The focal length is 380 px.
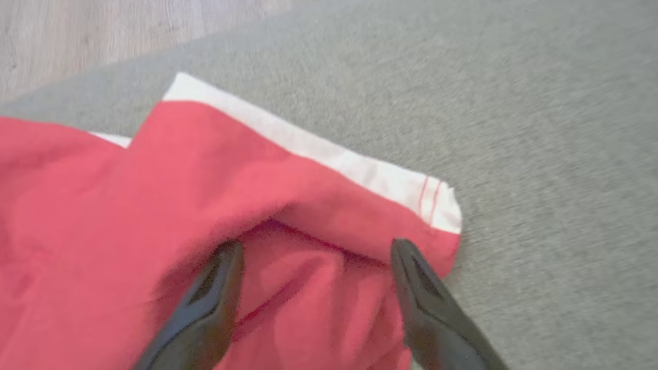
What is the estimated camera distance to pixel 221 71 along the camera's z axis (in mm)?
224

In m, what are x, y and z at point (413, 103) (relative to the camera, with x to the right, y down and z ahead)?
(0.041, -0.039, 0.187)

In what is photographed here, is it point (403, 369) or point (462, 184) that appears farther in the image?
point (462, 184)

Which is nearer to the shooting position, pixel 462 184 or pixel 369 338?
pixel 369 338

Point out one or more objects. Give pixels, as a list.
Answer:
- red garment (54, 251)

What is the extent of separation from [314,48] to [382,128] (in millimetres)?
73

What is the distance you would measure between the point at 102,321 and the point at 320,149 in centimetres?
8.9

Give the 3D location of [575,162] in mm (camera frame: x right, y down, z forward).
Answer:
(103, -9, 161)

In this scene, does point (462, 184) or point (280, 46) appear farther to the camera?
point (280, 46)

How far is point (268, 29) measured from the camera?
24.5cm

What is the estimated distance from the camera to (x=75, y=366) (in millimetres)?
94

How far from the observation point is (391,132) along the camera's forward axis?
17.9 centimetres

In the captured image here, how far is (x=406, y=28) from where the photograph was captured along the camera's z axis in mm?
220

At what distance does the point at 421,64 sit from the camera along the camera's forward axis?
202mm

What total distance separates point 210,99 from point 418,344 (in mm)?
102

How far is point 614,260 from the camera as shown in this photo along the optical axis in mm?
140

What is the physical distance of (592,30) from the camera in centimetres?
20.0

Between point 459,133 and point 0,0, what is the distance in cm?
119.5
